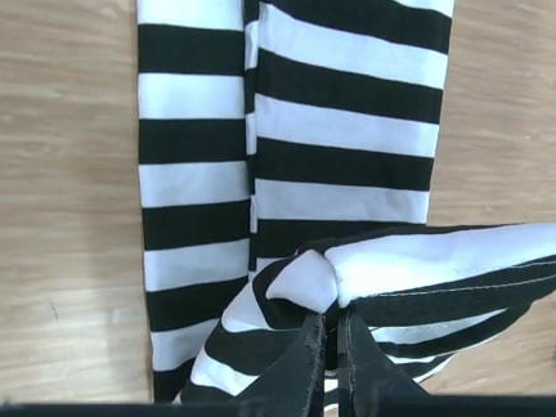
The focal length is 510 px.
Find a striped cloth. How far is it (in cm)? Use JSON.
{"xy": [292, 61], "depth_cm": 24.2}
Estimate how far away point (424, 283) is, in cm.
15.5
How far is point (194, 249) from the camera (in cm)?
24.0
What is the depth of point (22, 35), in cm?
19.4
